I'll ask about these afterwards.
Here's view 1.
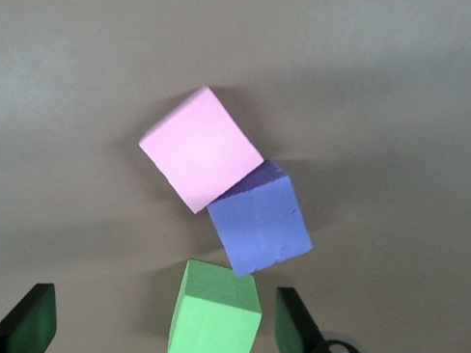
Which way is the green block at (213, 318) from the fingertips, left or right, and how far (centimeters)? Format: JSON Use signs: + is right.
{"right_cm": 2.8}
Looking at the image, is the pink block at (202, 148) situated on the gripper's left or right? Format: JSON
{"result": "right"}
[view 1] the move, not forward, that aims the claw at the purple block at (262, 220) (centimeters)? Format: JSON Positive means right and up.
{"right_cm": 6.1, "up_cm": 1.5}
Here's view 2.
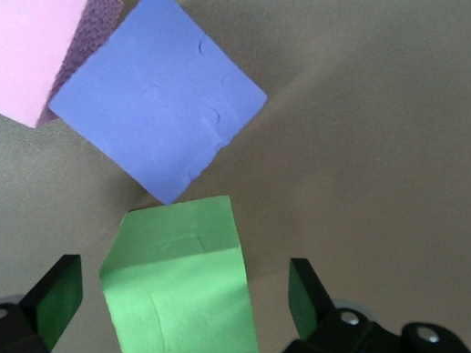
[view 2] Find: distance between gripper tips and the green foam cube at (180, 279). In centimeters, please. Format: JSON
{"result_cm": 2.6}
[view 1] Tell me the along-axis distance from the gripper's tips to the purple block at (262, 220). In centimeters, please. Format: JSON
{"result_cm": 9.8}
